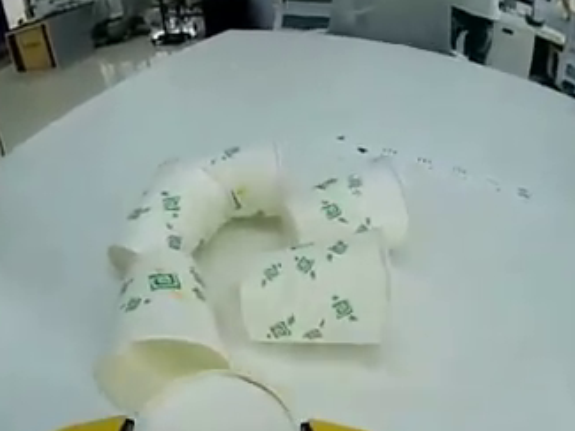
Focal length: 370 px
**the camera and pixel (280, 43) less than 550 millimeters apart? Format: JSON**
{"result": false}

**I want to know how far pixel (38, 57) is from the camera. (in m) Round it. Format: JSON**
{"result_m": 3.71}

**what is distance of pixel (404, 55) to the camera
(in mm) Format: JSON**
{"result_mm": 778}

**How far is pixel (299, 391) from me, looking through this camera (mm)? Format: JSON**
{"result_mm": 208}

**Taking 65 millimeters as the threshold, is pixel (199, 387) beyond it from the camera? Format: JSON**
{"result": true}

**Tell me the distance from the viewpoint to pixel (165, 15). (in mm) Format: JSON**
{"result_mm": 4095}

